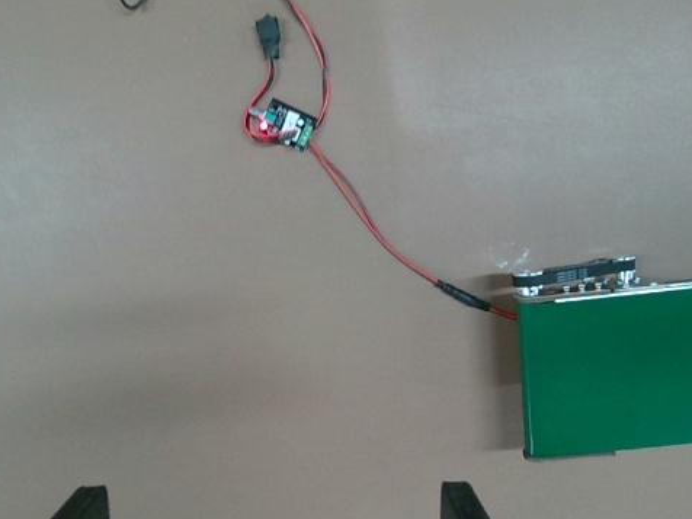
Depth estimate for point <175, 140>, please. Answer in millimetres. approx. 557 millimetres
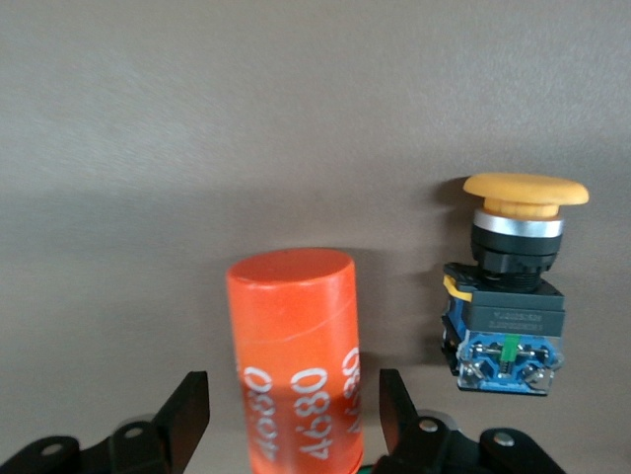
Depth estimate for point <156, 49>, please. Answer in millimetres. approx. 143 millimetres
